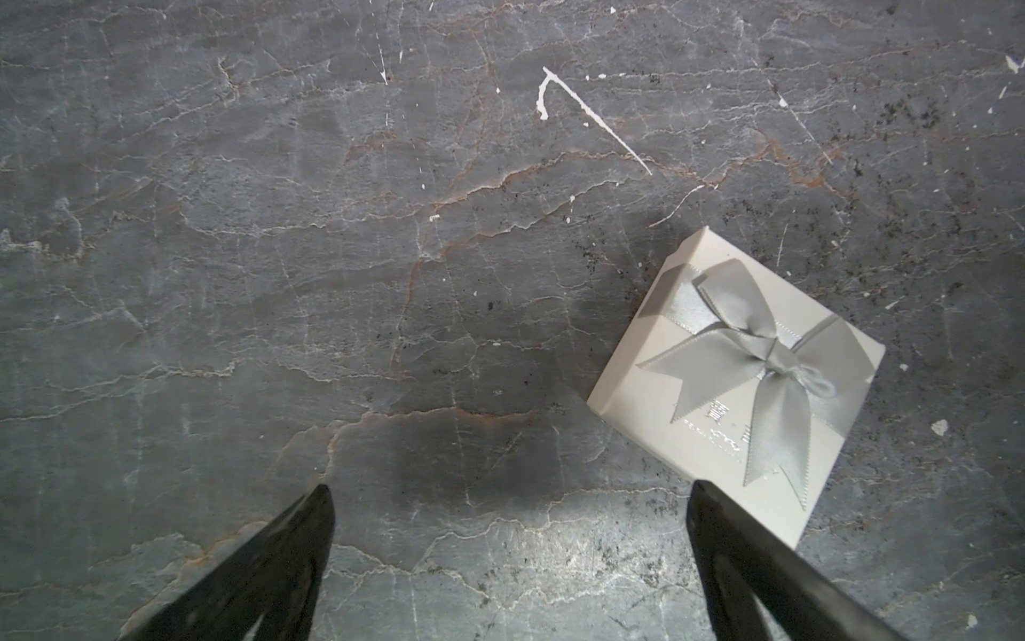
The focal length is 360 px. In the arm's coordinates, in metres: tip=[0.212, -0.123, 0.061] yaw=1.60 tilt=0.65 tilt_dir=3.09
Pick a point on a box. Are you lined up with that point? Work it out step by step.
Box: pixel (702, 444)
Going straight down, the gripper lands at: (504, 462)
Offset right in the image: about 0.064 m
Offset up in the image: about 0.011 m
Image right, in the arm's axes = (cos(yaw), sin(yaw)) = (cos(1.60), sin(1.60)) = (-0.029, 1.000)
Image up, in the arm's axes = (-sin(yaw), cos(yaw)) = (-1.000, -0.029)
Move = offset right * image right + offset up * image up = 0.064 * (-0.029, 1.000) + 0.011 * (-1.000, -0.029) = (-0.013, 0.064) m
Goal = tip + move = (0.212, -0.123) + (-0.013, 0.064) = (0.199, -0.059) m
Distance to move = sqrt((-0.013)^2 + 0.064^2) = 0.065 m
Lined up (within 0.02 m)? 0.065 >= 0.02, so no
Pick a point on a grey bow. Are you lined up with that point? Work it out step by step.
Grey bow: pixel (820, 370)
Going straight down, the gripper lands at: (504, 462)
Offset right in the image: about 0.104 m
Offset up in the image: about 0.033 m
Image right, in the arm's axes = (cos(yaw), sin(yaw)) = (cos(1.60), sin(1.60)) = (-0.029, 1.000)
Image up, in the arm's axes = (-sin(yaw), cos(yaw)) = (-1.000, -0.029)
Move = offset right * image right + offset up * image up = 0.104 * (-0.029, 1.000) + 0.033 * (-1.000, -0.029) = (-0.036, 0.103) m
Goal = tip + move = (0.212, -0.123) + (-0.036, 0.103) = (0.176, -0.020) m
Distance to move = sqrt((-0.036)^2 + 0.103^2) = 0.109 m
Lined up (within 0.02 m)? 0.109 >= 0.02, so no
